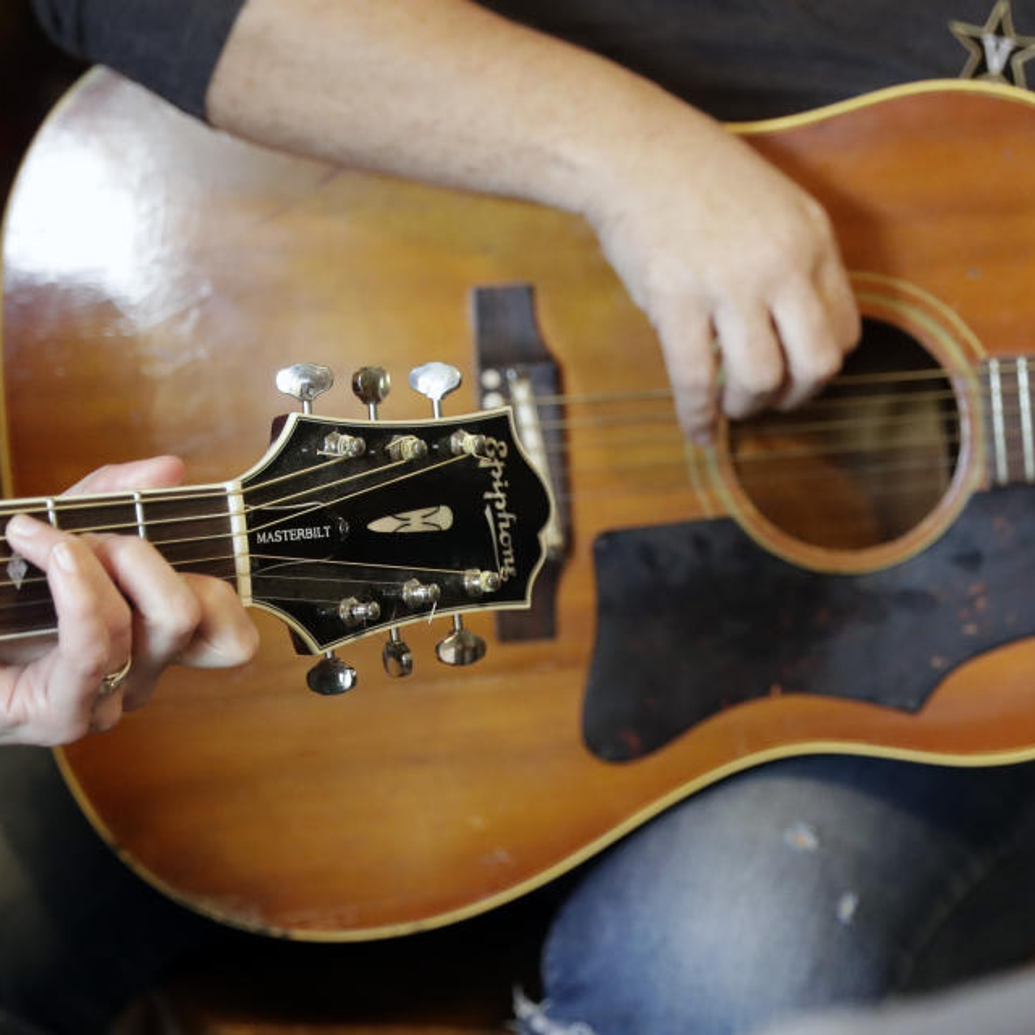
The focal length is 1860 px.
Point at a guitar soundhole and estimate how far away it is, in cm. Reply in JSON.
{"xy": [856, 448], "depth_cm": 84.5}
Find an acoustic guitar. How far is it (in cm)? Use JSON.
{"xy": [655, 537], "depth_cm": 79.4}
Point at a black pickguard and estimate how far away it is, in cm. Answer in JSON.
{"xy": [835, 623], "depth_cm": 81.1}
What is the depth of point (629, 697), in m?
0.793
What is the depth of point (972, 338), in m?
0.819
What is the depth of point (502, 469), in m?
0.684
